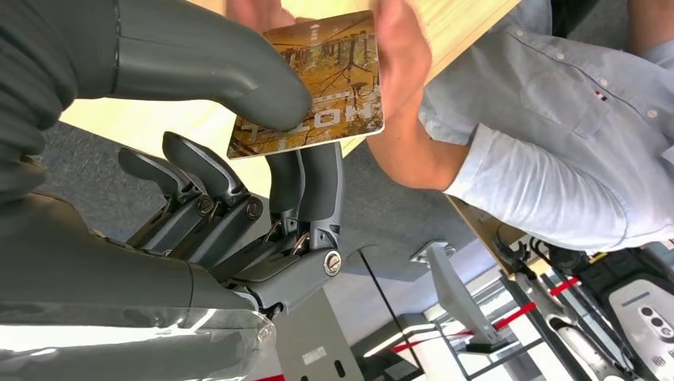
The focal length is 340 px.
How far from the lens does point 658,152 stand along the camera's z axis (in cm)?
45.7

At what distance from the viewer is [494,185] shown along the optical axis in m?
0.43

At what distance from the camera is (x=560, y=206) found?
43.2 centimetres

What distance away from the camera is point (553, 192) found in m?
0.43

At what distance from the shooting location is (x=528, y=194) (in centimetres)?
43.0

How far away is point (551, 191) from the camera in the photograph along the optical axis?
1.410ft

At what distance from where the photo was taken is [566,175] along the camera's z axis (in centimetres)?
43.7

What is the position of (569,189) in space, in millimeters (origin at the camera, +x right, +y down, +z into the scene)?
(298, -7, 432)

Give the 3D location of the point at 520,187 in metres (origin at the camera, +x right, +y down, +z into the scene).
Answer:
(0.232, -0.009, 0.429)

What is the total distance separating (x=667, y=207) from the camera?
1.460ft

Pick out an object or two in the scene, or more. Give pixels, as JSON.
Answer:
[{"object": "card", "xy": [317, 88]}]
